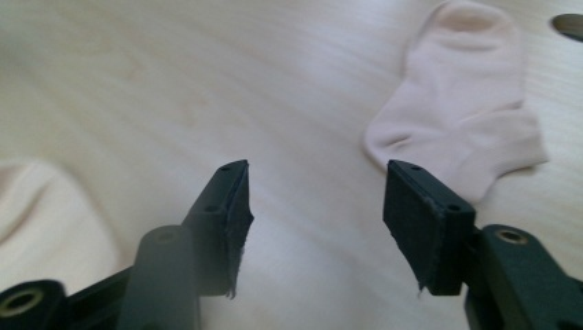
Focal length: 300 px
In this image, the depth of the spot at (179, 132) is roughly 198mm.
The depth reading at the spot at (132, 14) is 298mm.
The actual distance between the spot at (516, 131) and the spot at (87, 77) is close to 316mm.
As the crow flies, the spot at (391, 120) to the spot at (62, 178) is 209mm.
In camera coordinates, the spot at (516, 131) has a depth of 186mm.
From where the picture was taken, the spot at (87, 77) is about 241mm away.
